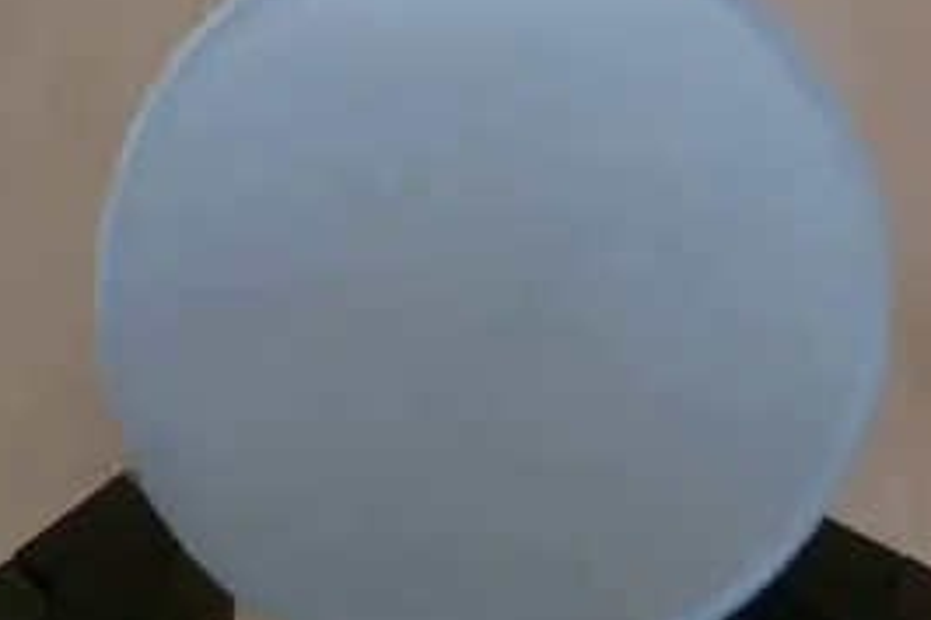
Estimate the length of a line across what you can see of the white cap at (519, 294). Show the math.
Actual size ≈ 4.5 cm
Edges: (99, 294), (887, 294)
Size in pixels = 887 - 99 = 788 px
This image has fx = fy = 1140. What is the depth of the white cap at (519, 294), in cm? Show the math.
Distance from the camera = focal length · actual size / size in pixels = 1140 · 4.5 / 788 = 6.5 cm
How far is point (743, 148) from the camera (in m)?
0.063
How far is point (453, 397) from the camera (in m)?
0.063
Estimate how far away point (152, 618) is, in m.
0.072
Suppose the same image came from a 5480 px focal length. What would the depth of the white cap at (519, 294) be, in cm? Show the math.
Distance from the camera = focal length · actual size / size in pixels = 5480 · 4.5 / 788 = 31.3 cm
